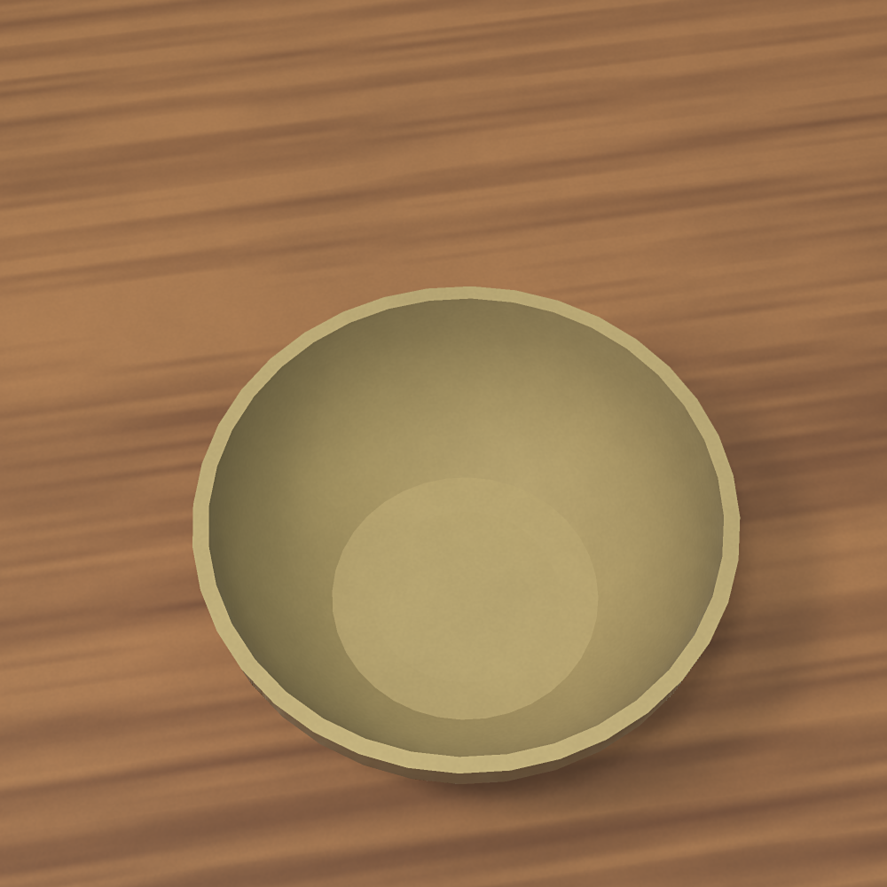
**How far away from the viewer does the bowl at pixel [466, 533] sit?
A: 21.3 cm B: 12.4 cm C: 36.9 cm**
C

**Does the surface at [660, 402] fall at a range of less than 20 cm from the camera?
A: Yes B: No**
B

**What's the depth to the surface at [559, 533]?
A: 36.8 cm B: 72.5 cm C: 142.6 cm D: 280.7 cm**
A

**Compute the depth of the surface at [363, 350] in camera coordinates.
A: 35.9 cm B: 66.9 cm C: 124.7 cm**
A

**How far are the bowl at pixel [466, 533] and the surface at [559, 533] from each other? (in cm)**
2.0 cm

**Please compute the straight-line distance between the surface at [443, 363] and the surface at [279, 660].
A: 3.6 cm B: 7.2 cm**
B

